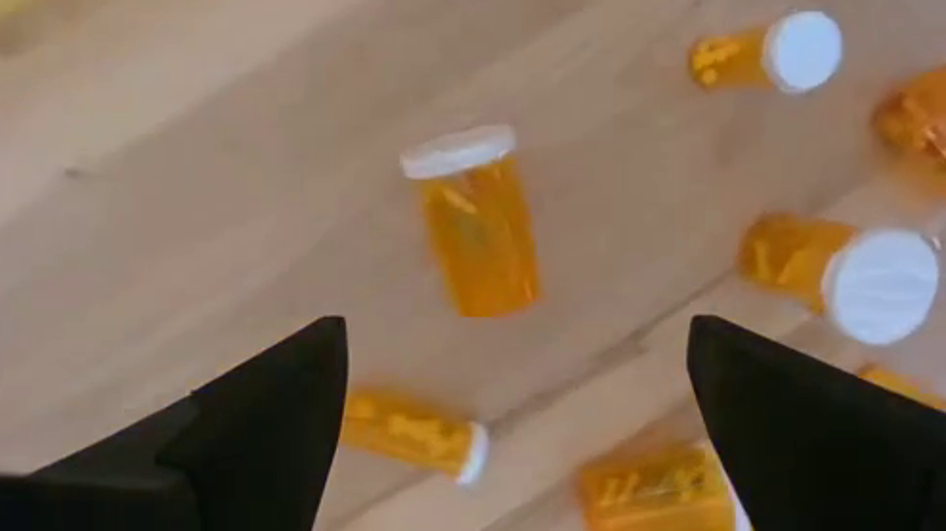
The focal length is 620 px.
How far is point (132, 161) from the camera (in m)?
0.24
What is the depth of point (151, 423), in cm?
6.9
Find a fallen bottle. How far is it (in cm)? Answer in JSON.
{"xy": [474, 226], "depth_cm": 23.2}
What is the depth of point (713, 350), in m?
0.10
